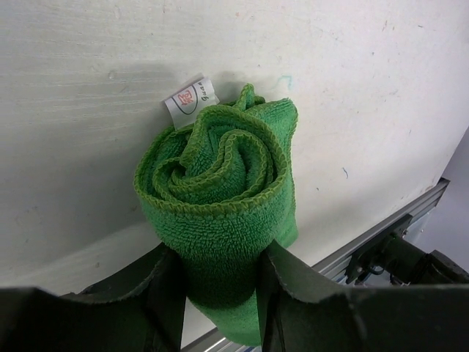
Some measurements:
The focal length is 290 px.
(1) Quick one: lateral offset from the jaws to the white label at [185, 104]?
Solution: The horizontal offset in the image from the tool tip to the white label at [185, 104] is 0.018 m to the left.
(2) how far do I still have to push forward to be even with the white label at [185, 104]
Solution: Measured along the approach axis, the fingertips are short of the white label at [185, 104] by 0.037 m.
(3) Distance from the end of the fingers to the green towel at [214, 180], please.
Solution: Measured at the fingertips, my distance to the green towel at [214, 180] is 0.049 m.
